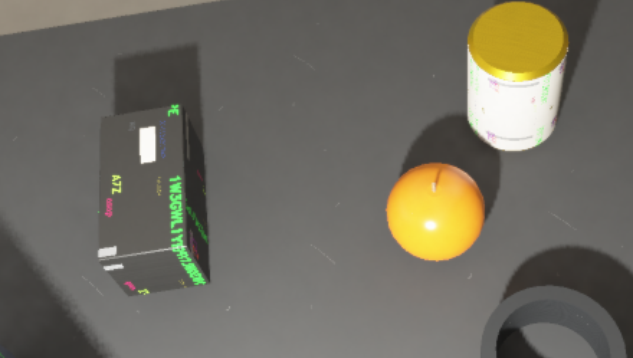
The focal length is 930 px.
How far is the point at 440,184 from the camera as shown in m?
0.687

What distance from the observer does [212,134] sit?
81.9cm

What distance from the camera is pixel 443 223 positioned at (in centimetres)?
67.9

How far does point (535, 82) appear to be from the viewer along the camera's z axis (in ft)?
2.231

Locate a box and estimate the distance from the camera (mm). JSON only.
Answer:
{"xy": [153, 202], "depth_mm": 709}

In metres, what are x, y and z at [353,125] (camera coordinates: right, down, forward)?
(0.032, -0.046, 0.803)

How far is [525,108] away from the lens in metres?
0.709

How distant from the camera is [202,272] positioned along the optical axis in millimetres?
729

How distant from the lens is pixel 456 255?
2.315 feet

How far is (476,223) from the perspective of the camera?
2.266 ft

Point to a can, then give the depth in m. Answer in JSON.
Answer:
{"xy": [515, 74], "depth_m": 0.675}
